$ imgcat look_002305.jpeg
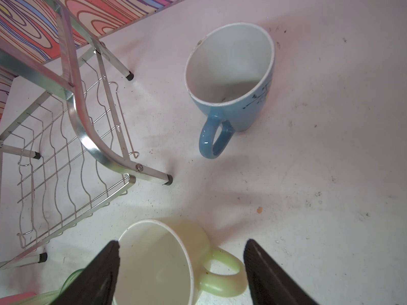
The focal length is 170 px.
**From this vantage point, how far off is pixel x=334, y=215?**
Looks like 20 cm.

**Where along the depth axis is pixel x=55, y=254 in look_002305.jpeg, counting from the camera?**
The camera is 29 cm from pixel x=55, y=254 in look_002305.jpeg.

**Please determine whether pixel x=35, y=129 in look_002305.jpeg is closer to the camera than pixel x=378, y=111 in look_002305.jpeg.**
no

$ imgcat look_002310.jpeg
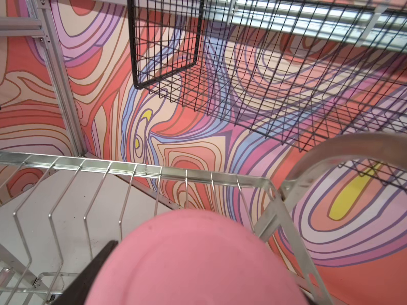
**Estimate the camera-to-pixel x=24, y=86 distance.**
I'd say 39 cm.

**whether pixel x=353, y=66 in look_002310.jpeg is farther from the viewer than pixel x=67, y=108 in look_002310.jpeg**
no

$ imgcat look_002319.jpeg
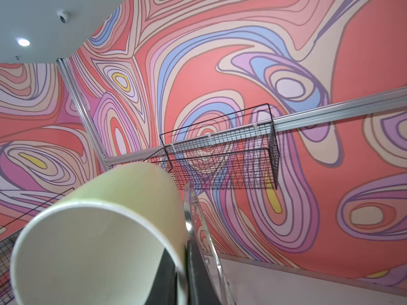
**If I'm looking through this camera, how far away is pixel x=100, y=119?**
About 77 cm from the camera.

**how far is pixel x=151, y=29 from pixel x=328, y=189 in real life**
Roughly 69 cm.

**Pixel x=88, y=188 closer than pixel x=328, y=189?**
yes

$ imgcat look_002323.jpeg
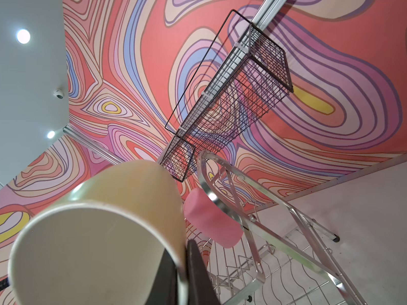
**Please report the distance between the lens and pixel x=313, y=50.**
It's roughly 40 cm from the lens.

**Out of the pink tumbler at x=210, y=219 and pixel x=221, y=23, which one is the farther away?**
I'd go with pixel x=221, y=23.

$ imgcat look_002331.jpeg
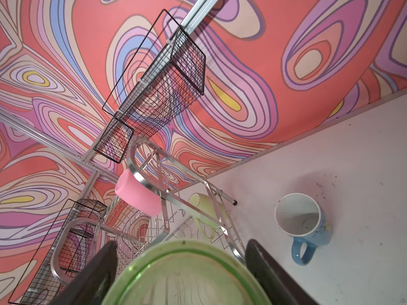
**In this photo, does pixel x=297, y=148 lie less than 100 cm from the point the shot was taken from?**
yes

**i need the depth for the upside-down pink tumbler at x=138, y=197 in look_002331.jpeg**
Depth: 35 cm.

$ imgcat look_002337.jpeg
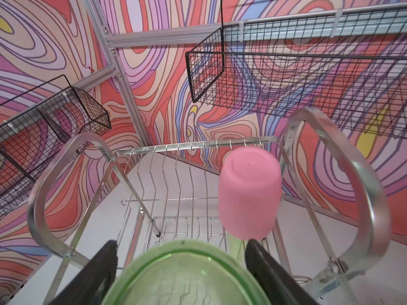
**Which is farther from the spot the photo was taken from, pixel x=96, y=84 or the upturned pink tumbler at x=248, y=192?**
Pixel x=96, y=84 is farther.

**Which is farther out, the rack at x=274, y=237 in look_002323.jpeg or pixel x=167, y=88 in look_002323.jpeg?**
Pixel x=167, y=88 in look_002323.jpeg is more distant.

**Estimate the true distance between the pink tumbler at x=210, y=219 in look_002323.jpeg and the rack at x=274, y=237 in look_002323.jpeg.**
I'd say 10 cm.

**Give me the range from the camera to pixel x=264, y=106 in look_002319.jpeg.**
About 50 cm.

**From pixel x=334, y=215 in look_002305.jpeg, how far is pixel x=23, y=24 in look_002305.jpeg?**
It comes to 76 cm.

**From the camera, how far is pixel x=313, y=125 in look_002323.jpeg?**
Estimated at 50 cm.

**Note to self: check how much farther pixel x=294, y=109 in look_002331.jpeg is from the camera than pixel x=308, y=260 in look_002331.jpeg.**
19 cm behind.

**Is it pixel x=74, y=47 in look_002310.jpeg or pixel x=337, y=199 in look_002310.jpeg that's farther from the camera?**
Pixel x=74, y=47 in look_002310.jpeg is further.

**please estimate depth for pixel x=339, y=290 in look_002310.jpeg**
Looks like 44 cm.

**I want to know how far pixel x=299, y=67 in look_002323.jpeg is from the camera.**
It's 42 cm away.

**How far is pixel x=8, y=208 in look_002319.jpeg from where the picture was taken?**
Depth: 50 cm.

